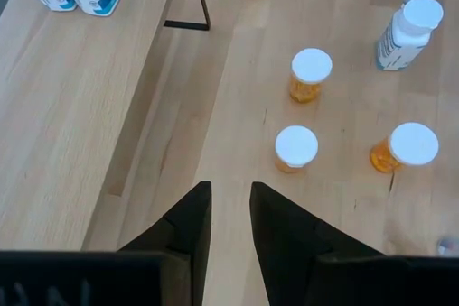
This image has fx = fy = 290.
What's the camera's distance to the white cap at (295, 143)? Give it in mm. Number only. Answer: 321
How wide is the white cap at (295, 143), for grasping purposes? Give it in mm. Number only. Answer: 44
